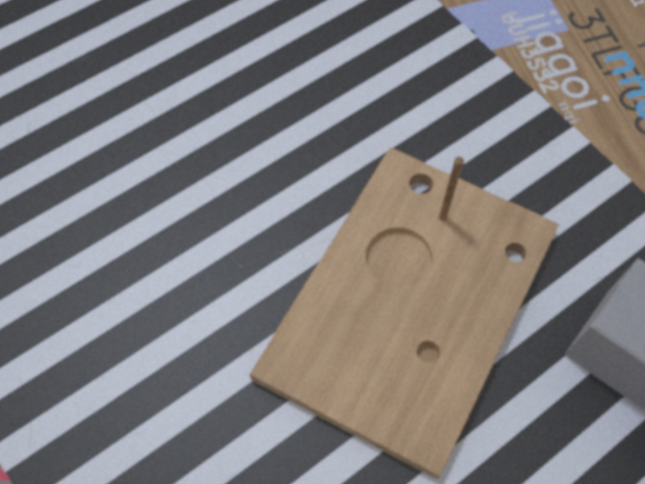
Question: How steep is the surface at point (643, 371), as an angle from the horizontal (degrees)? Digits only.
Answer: 89

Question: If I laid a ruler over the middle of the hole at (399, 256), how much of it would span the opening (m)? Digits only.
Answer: 0.038

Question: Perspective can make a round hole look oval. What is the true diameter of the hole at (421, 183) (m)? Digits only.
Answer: 0.015

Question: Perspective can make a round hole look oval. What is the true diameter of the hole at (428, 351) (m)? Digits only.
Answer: 0.013

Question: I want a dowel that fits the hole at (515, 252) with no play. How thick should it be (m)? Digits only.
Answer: 0.013

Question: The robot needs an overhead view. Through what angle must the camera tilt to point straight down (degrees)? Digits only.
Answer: 28

